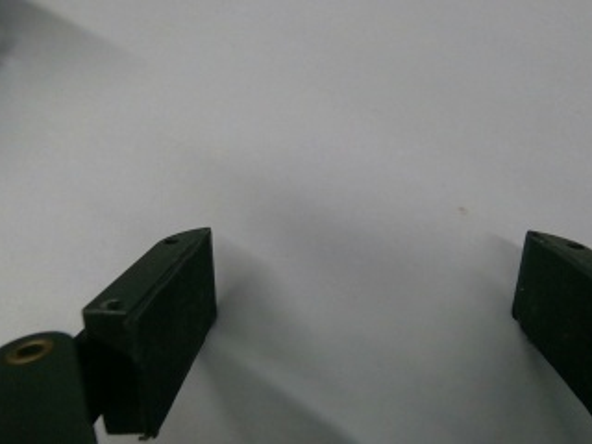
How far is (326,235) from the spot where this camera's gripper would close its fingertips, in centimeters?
0.9

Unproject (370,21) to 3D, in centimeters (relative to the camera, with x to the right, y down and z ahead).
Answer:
(3.0, -8.0, 15.7)

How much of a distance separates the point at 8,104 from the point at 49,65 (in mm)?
21

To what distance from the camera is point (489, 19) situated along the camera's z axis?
15.4cm

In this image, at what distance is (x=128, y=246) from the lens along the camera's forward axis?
11.4 cm

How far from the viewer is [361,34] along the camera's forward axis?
154mm

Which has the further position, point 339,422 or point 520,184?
point 520,184

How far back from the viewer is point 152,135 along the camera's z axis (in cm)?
13.4

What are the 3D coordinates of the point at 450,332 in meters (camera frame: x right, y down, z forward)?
(0.039, 0.028, 0.098)

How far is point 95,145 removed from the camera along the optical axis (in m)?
0.13

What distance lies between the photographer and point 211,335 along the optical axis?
0.10 metres

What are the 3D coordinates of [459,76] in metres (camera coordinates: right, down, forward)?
(0.059, -0.052, 0.140)

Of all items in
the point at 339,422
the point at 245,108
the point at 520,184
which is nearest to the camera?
the point at 339,422

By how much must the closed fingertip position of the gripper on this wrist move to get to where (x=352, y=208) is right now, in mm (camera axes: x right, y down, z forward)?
(0, -10, 5)

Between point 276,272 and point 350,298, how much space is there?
0.069 ft

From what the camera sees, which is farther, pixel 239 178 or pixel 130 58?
pixel 130 58

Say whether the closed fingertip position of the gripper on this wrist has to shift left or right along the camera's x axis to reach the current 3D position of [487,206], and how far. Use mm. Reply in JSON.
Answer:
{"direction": "right", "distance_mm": 39}

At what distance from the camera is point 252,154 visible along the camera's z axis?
0.13 m

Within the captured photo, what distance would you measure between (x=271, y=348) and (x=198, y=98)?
0.09m

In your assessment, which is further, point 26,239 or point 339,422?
point 26,239

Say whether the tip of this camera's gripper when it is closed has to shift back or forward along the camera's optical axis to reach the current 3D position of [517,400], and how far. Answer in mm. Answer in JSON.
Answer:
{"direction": "back", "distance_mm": 21}

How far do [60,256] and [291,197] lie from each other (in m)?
0.07

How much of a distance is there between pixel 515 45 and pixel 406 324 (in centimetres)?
11.8

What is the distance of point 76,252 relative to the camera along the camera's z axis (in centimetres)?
11.5

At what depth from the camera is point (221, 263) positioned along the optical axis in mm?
111

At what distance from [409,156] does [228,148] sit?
5.7 cm

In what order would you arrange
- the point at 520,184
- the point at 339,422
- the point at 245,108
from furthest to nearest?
the point at 245,108 > the point at 520,184 > the point at 339,422
